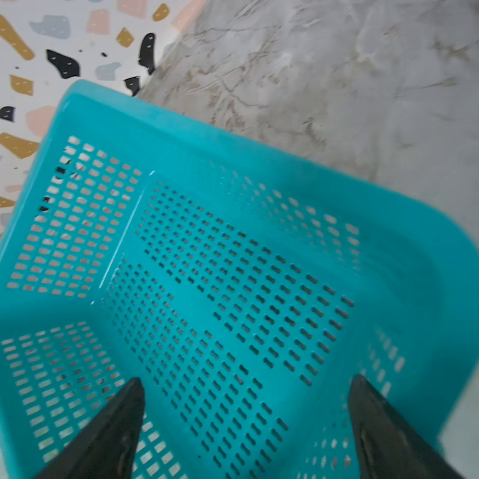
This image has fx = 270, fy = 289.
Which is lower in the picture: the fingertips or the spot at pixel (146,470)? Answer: The spot at pixel (146,470)
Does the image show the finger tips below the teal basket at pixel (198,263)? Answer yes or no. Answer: Yes
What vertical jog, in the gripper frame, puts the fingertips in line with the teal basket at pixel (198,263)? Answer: 58 mm down
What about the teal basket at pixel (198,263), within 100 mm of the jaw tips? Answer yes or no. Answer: No
